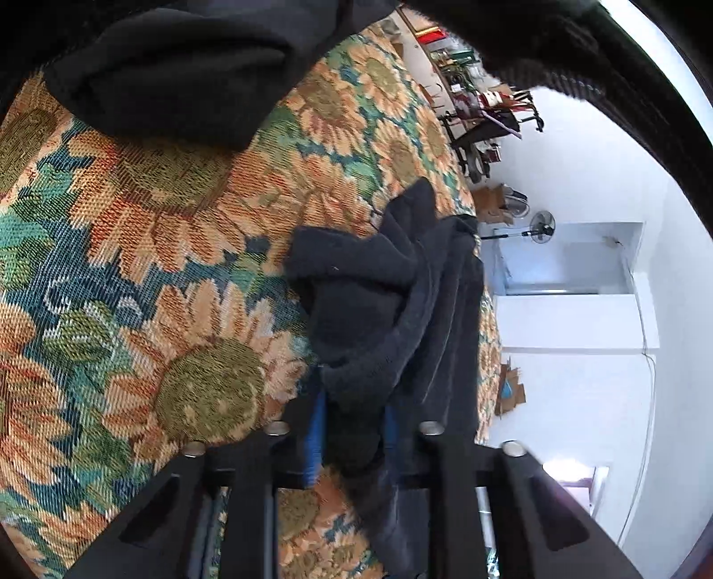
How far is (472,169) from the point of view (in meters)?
1.869

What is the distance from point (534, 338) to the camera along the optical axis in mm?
3042

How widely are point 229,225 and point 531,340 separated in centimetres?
385.3

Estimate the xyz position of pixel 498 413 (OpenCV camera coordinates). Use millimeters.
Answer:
(1827, 1407, 2893)

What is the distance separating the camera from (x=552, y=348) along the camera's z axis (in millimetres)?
2833

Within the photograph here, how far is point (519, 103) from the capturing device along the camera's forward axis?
1.191 m

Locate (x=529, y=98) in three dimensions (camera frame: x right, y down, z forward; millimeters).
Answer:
(1177, -1362, 1160)

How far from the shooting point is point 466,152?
177.4 cm

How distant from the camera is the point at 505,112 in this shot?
4.095ft

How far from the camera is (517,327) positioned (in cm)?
327.3

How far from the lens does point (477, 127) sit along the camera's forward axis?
1453 mm

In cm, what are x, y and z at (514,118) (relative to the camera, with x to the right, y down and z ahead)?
(103.0, -117.8, 123.6)

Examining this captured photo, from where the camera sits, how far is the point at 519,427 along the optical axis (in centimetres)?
267.4

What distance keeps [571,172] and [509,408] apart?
2742 mm
